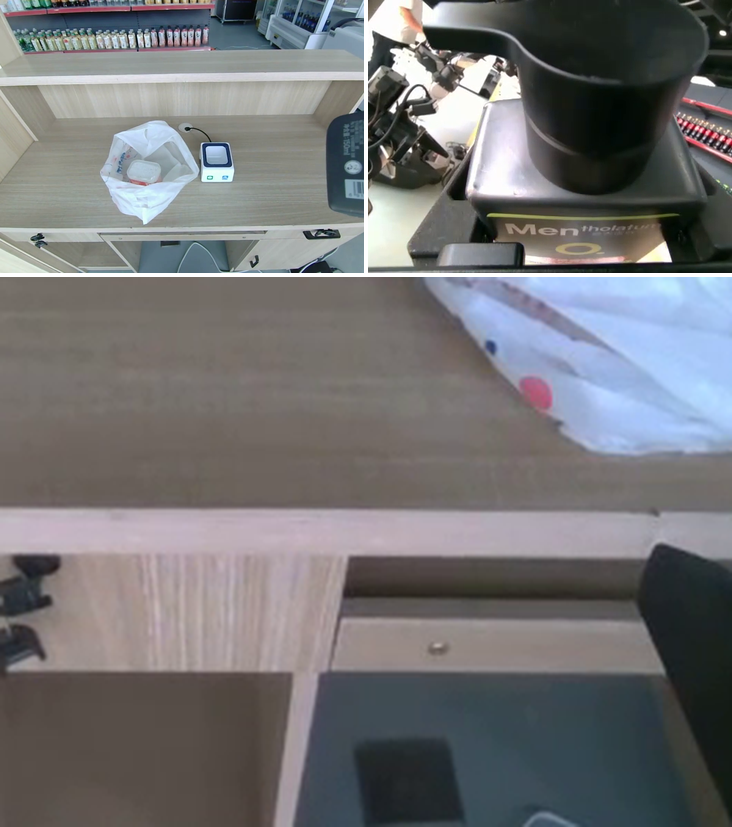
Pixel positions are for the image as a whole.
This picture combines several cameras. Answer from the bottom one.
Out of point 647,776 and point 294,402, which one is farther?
point 647,776

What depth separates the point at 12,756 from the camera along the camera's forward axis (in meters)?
0.848

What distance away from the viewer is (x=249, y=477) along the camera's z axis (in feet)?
1.241

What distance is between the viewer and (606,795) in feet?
3.641

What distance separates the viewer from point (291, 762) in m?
0.606

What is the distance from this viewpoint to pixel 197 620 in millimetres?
440

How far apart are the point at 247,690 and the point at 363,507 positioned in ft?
2.069

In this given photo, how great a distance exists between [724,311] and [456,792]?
80.7 centimetres

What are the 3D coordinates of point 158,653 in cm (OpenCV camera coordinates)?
(-10.8, 5.4, 46.1)

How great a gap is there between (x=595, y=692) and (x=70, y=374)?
3.098 feet

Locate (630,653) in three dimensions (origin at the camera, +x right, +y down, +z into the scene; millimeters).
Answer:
(136, 55, 509)

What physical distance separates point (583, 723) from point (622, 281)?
870mm

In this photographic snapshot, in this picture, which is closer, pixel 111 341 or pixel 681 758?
pixel 111 341

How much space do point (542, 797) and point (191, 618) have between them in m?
0.764

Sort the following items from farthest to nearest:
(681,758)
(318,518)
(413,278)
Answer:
(681,758)
(413,278)
(318,518)

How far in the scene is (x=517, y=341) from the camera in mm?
403

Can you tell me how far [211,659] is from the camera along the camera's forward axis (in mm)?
469

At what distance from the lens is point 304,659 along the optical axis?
478mm

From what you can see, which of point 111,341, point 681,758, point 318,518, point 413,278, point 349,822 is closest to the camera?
point 318,518

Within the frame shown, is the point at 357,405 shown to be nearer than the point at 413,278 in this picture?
Yes

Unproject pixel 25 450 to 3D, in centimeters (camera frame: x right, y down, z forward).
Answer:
(-14.4, -4.4, 37.0)

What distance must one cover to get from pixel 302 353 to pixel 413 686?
778 mm

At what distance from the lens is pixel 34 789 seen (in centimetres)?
84.8
